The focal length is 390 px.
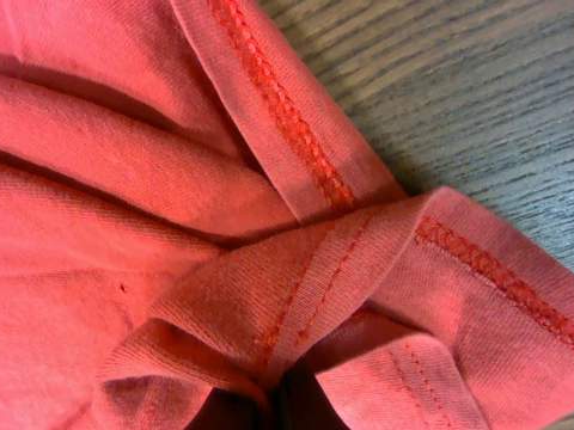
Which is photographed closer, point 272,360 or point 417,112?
point 272,360

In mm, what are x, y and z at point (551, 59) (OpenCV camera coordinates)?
(62, -36, 92)

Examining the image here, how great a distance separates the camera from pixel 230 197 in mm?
96

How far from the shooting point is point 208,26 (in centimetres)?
8.5

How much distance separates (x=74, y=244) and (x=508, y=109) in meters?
0.117

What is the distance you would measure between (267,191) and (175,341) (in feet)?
0.133

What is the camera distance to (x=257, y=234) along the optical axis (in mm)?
100

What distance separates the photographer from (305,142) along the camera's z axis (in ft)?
0.299

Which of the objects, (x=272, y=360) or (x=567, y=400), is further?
(x=567, y=400)

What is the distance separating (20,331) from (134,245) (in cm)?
5.9

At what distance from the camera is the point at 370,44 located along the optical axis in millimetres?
93

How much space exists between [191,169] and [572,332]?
98 mm

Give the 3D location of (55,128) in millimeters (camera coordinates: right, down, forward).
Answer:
(-56, -21, 92)

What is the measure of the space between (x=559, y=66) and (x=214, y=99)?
0.081 m

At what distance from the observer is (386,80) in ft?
0.314

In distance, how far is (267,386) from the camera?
0.245 feet

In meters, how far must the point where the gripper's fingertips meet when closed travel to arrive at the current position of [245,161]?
0.048

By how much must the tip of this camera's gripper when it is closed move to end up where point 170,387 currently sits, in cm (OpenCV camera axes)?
(-2.8, 1.1, 0.7)

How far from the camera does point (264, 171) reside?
0.318 ft

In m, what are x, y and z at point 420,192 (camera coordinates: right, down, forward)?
(0.036, -0.006, 0.105)

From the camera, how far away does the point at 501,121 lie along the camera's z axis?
9.7 centimetres

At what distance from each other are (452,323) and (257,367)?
5.2cm

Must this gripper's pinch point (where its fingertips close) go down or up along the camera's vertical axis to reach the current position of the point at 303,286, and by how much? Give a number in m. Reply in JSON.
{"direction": "up", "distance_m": 0.019}

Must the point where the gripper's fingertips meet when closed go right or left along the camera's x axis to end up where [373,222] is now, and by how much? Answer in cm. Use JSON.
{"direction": "right", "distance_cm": 2.3}

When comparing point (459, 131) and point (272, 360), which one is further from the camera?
point (459, 131)
